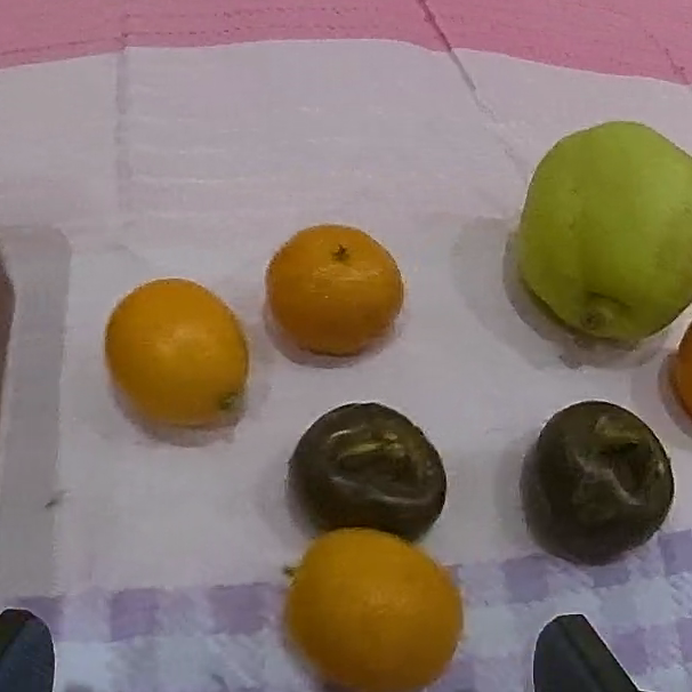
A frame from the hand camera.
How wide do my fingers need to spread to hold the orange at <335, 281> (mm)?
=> 37 millimeters
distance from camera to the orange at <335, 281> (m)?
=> 0.185 meters
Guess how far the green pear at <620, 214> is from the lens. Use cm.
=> 17.5 centimeters
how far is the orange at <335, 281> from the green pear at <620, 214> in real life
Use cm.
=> 8.4 centimeters
